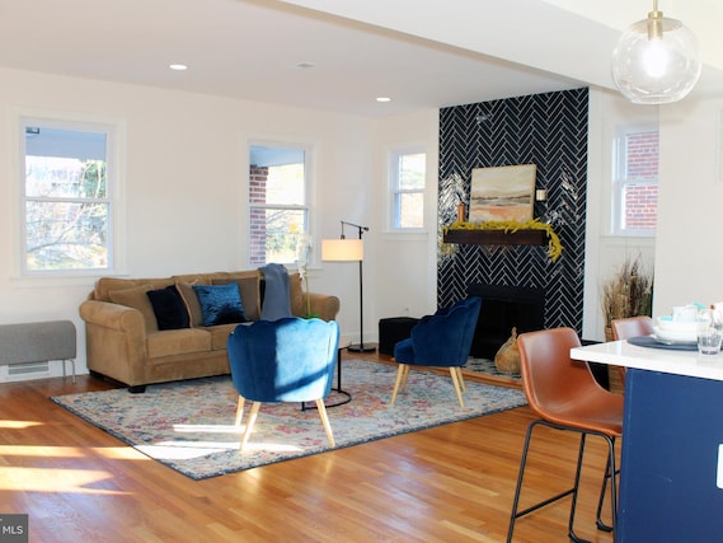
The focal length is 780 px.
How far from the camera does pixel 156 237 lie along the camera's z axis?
24.6 feet

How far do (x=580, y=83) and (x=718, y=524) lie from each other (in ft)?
17.0

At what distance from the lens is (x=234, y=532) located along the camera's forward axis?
344 centimetres

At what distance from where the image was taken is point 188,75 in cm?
683

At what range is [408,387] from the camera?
655cm

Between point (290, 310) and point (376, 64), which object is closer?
point (376, 64)

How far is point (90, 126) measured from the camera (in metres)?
7.09

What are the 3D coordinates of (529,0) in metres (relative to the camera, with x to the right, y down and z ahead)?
(0.74, -1.20, 3.45)

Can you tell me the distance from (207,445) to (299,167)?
462 centimetres

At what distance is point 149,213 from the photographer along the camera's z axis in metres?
7.44

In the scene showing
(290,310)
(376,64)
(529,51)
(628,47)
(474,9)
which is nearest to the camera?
(628,47)

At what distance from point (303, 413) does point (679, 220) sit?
332cm

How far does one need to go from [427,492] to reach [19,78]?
5.05 meters

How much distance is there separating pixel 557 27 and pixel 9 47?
13.7ft

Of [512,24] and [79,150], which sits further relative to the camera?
[79,150]

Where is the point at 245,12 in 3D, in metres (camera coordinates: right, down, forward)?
(-0.73, -1.63, 4.87)

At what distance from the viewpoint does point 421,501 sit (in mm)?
3872

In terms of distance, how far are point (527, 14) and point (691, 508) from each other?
7.41ft

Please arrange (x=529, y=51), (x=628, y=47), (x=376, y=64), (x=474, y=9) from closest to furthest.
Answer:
(x=628, y=47), (x=474, y=9), (x=529, y=51), (x=376, y=64)

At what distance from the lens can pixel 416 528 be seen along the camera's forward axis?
11.5ft

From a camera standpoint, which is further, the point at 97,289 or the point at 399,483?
the point at 97,289

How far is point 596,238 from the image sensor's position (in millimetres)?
7206

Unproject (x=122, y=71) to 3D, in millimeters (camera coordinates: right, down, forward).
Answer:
(-2071, -1730, 6685)
